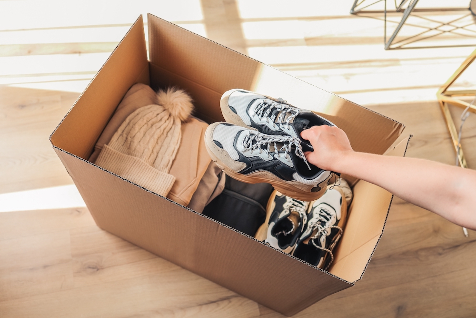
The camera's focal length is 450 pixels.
(1) In the real world, how long is the knitted ribbed cuff, in millimetres? Reply in plain English.
Solution: Approximately 185 millimeters.
(2) What's the distance from my viewpoint to the knitted ribbed cuff, in millimetres? Reply in plain English.
Solution: I'd estimate 1039 millimeters.
(3) The beige knitted hat is how far from the camera, in millimetres? Reply in plain English.
Solution: I'd estimate 1087 millimeters.
(4) Please tell me the depth of the black fabric item as seen from the camera. [millimetres] Reply in plain English.
Solution: Its depth is about 1138 millimeters.
